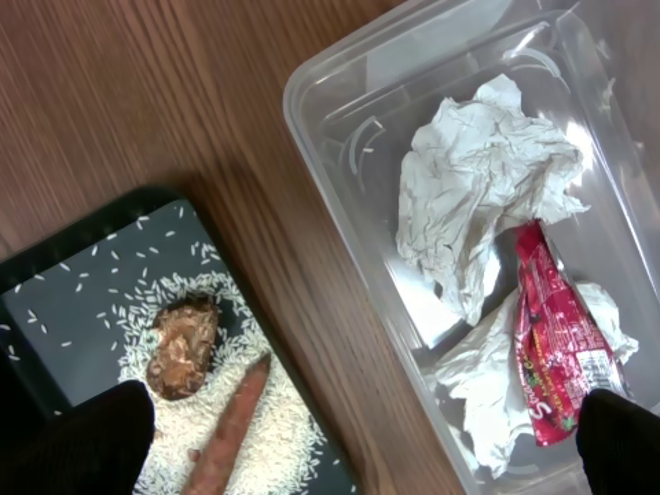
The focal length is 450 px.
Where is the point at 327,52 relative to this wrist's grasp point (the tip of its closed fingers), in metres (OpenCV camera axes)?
(-0.008, -0.113, 0.087)

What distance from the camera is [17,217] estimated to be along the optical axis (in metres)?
0.310

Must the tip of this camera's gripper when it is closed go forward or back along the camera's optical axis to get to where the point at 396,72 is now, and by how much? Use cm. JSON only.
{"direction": "forward", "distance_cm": 15.6}

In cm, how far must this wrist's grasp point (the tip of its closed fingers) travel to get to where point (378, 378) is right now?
22.6

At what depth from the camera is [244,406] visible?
0.977 ft

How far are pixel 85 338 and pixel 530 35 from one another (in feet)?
1.170

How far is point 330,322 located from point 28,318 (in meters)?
0.203

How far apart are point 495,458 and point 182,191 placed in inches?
10.82

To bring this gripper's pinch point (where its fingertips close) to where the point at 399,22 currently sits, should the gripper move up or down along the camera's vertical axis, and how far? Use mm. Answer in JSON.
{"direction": "up", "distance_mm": 130}

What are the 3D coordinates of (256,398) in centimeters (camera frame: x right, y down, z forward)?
(-4.8, 10.0, 30.2)

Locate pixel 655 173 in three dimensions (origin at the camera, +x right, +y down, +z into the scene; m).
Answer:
(0.214, -0.049, 0.274)

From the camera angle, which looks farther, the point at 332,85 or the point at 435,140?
the point at 435,140

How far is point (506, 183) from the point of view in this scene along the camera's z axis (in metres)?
0.275

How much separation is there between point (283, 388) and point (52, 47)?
0.872ft

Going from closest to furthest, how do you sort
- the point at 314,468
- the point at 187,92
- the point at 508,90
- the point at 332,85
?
1. the point at 332,85
2. the point at 508,90
3. the point at 187,92
4. the point at 314,468

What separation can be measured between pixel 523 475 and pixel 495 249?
0.171 meters

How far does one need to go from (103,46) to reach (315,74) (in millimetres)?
181

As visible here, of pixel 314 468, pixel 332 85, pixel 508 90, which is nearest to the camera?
pixel 332 85

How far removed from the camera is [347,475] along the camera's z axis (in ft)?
1.041

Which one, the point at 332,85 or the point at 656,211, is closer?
the point at 332,85

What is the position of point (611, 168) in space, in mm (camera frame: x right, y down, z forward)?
(190, -54, 286)

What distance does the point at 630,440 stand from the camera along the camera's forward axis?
0.073 meters

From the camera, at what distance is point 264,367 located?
0.306 meters

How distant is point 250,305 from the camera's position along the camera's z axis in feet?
0.995

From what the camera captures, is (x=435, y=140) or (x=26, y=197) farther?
(x=26, y=197)

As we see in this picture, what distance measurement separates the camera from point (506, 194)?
0.903ft

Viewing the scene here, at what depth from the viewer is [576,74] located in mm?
279
